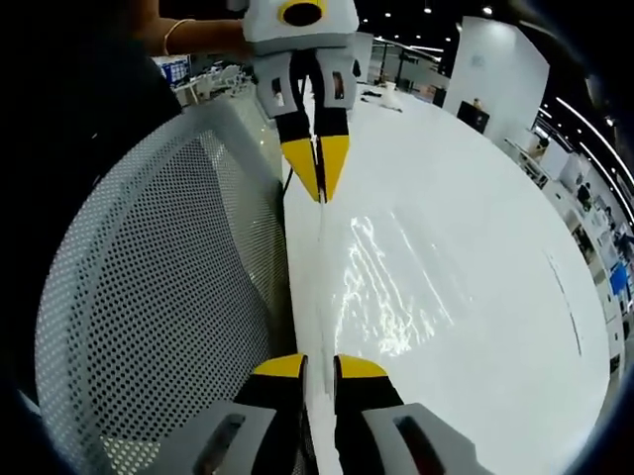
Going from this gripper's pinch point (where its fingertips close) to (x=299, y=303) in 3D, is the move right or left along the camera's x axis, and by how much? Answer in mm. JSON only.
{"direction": "left", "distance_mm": 29}

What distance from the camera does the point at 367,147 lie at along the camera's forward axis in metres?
0.399

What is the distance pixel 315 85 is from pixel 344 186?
0.190m

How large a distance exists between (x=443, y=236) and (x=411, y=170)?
0.561 feet

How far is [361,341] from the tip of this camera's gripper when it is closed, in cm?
6.1

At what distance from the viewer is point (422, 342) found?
176 mm

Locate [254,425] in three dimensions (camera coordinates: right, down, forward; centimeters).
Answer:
(-1.9, 5.1, 4.5)

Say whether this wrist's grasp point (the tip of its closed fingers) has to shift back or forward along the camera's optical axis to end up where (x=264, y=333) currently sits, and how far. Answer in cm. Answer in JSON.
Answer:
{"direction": "forward", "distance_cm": 5.1}

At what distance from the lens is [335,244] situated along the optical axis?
0.780ft

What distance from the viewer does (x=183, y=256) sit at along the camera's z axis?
0.138 meters

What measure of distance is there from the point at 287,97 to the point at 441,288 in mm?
244

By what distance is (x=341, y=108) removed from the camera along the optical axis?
0.399 ft

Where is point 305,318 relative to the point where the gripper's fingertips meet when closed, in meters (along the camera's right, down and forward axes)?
(-0.023, 0.003, 0.059)

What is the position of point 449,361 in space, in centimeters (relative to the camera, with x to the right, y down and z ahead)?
(13.4, 10.9, 16.3)

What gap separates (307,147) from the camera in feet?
0.426

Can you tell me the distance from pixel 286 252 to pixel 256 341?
0.113m

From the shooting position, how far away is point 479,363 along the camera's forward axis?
15.8 cm

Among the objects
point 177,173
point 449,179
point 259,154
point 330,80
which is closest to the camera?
point 330,80

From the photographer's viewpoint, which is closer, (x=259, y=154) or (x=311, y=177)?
(x=311, y=177)

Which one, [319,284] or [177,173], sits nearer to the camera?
[177,173]

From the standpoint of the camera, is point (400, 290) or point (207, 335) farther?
point (400, 290)

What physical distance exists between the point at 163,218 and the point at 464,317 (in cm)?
31.2

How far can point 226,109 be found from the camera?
208 millimetres

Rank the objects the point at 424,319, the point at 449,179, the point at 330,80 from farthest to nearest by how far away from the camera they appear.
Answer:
the point at 449,179 → the point at 424,319 → the point at 330,80

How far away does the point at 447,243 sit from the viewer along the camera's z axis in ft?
0.832

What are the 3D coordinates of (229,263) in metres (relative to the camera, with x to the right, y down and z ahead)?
(-0.083, 0.008, 0.183)

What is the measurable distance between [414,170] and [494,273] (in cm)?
24.9
